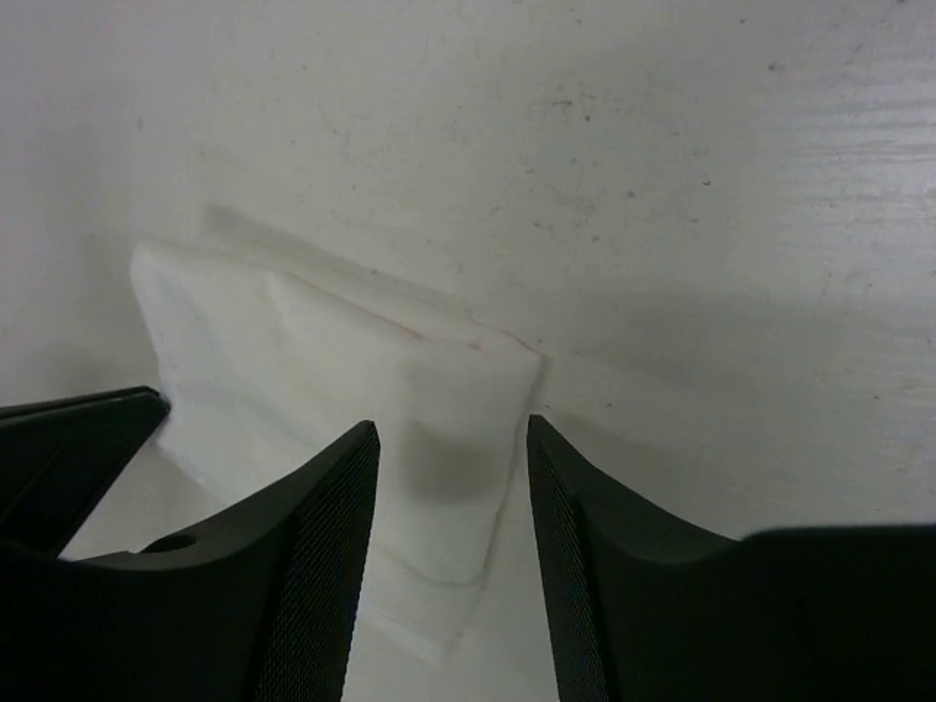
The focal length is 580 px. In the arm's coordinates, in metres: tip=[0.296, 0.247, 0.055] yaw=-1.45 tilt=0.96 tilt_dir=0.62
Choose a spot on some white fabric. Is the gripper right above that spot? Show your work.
White fabric: at (274, 359)
Spot straight below the gripper: (517, 412)
Offset right in the image ~ -0.090 m
Offset up in the image ~ 0.015 m
Image right, in the arm's axes = (cos(yaw), sin(yaw)) = (cos(-1.45), sin(-1.45)) = (0.121, -0.993)
Image up, in the arm's axes = (-sin(yaw), cos(yaw)) = (0.993, 0.121)
Move = offset right * image right + offset up * image up = -0.090 * (0.121, -0.993) + 0.015 * (0.993, 0.121) = (0.004, 0.091) m
Target = tip + move = (0.296, 0.247) + (0.004, 0.091) = (0.300, 0.338) m
Distance to move = sqrt(0.004**2 + 0.091**2) = 0.091 m
Lined up (within 0.02 m)? 0.091 >= 0.02, so no
